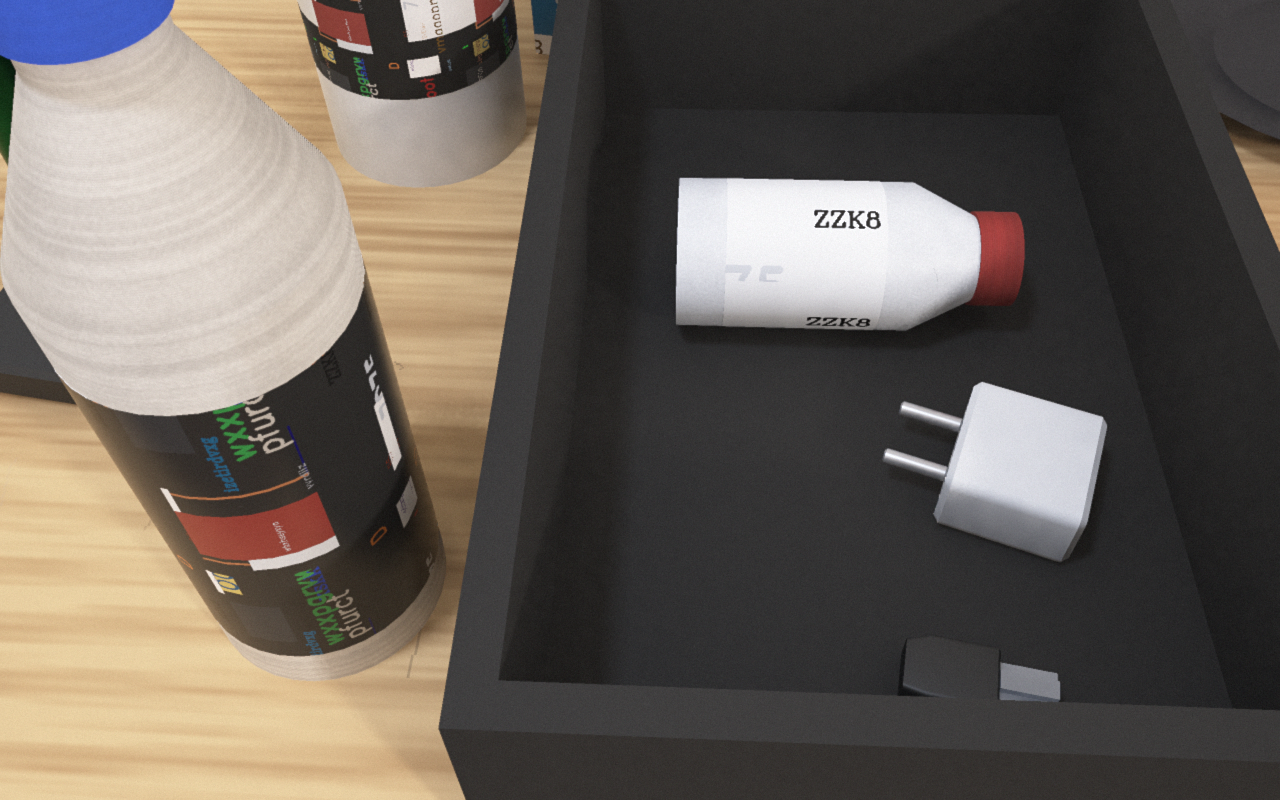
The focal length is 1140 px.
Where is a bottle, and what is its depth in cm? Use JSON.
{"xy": [836, 254], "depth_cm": 34.4}
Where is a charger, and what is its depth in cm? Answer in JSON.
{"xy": [1014, 469], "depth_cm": 31.5}
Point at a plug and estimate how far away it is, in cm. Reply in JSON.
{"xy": [969, 672], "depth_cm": 28.9}
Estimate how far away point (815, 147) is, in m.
0.44
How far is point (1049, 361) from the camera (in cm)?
36.9
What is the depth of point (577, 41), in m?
0.36
